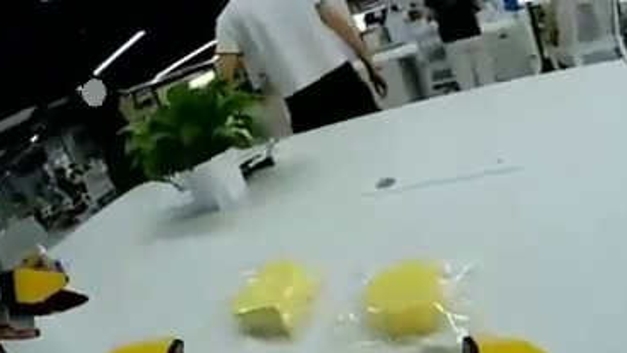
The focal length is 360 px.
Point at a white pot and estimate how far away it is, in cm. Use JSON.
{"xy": [215, 183], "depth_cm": 86.5}
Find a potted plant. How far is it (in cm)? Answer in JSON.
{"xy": [189, 135], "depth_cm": 76.3}
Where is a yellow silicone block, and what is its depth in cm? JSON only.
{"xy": [406, 297], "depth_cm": 31.6}
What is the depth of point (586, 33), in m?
1.81
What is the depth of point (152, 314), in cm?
52.4
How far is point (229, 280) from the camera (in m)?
0.54
